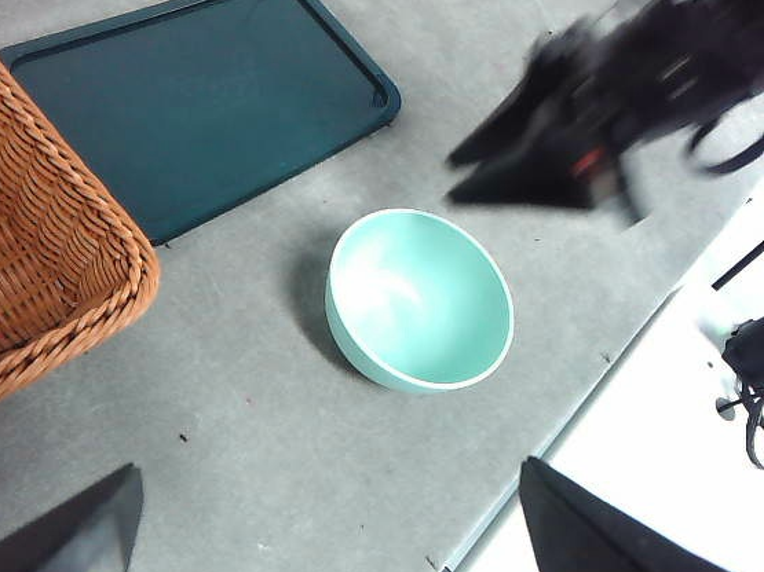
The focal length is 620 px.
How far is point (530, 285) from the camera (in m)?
0.483
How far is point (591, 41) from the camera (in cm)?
33.5
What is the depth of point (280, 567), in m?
0.333
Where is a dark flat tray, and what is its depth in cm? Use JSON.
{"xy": [201, 101], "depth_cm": 44.1}
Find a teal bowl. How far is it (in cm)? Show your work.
Location: (419, 301)
Edges: (324, 300), (511, 300)
Size in the image = 511 - 324 = 187 px
Actual size ≈ 12.3 cm
Distance from the camera = focal length · actual size / size in the image = 620 · 12.3 / 187 = 40.8 cm
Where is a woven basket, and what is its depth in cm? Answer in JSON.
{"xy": [48, 272], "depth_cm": 34.5}
